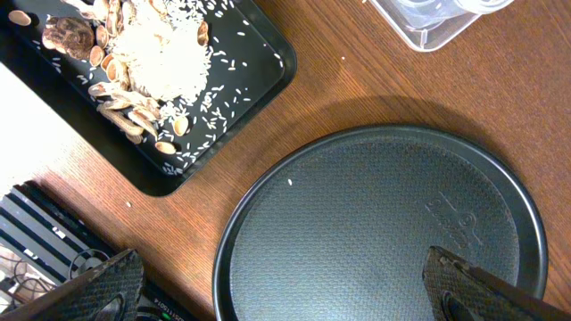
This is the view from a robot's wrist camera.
What vertical correction in the tool frame aligns the tool tip with the black tray at <260, 48>? Use centimeters. Reply in plain English.
Shift 4.7 cm up to line up.
how far forward along the gripper's pointing direction is the round tray at <387, 191> relative to the finger tips
Use centimeters. Reply in plain English.
I'd say 19.6 cm.
Is the black tray at <260, 48> leftwards compared to the claw? Yes or no?
Yes
Would a 50 cm advance of the TCP along its approach vector fall short of the black tray at <260, 48>? Yes or no?
No
